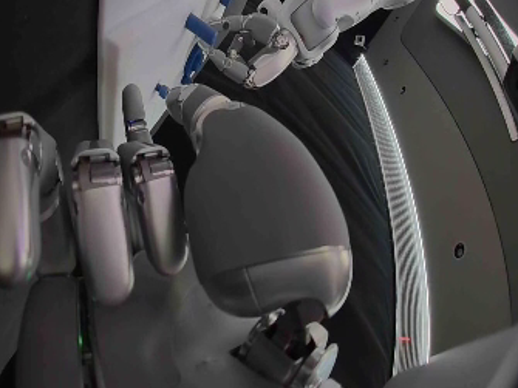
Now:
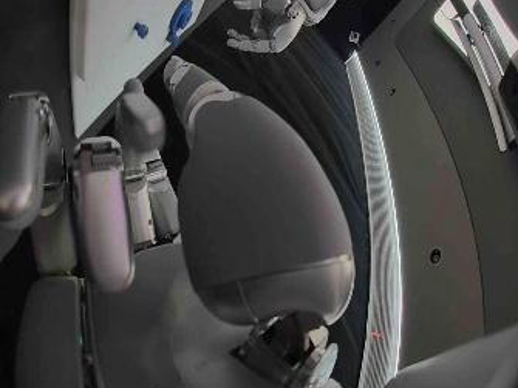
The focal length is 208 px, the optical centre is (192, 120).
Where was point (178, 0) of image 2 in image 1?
[190, 49]
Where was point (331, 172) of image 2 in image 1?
[349, 182]
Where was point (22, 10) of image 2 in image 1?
[56, 103]
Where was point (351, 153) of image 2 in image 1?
[367, 159]
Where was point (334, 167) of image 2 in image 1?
[352, 176]
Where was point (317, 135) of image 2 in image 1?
[332, 147]
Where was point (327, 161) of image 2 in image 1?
[343, 172]
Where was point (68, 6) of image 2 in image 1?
[96, 87]
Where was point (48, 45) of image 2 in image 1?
[80, 125]
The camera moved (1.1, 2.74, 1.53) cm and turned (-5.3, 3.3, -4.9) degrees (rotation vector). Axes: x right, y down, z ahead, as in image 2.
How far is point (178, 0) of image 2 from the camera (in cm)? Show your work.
In image 1: (190, 49)
Lens distortion: too large to triangulate
Depth ≈ 32.8 cm
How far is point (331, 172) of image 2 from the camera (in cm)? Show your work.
In image 1: (349, 182)
Lens distortion: too large to triangulate
Depth ≈ 130.3 cm
